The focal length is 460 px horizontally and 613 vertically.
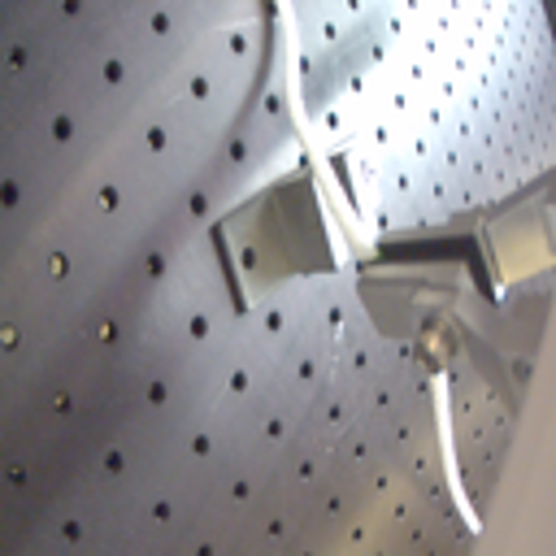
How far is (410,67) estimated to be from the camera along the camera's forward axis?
24.3 cm

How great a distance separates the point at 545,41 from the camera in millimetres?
371

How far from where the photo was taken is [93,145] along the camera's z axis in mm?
144

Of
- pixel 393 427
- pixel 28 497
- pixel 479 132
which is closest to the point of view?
pixel 28 497

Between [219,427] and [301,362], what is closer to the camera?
[219,427]

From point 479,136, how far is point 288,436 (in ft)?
0.674

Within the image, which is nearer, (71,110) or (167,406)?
(71,110)

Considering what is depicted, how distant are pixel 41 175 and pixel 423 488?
23.8 centimetres

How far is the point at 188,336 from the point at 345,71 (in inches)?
4.78

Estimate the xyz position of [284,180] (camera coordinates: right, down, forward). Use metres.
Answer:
(0.001, -0.031, 0.183)

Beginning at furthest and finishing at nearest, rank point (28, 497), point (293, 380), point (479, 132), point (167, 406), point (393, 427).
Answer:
point (479, 132)
point (393, 427)
point (293, 380)
point (167, 406)
point (28, 497)

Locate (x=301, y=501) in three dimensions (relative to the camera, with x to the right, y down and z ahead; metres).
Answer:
(0.009, 0.076, 0.202)

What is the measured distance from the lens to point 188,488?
0.168 meters

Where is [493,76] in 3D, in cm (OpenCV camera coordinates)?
(15.7, -11.5, 30.3)

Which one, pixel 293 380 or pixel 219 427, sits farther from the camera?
pixel 293 380

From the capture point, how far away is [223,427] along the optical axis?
0.580 ft

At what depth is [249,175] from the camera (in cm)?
18.1

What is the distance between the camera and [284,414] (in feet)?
0.639

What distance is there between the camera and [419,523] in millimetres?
257

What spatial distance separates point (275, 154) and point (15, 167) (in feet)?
0.339

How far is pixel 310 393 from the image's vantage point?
203 millimetres

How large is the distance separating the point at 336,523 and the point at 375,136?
0.148 meters

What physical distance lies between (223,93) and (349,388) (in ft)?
0.388
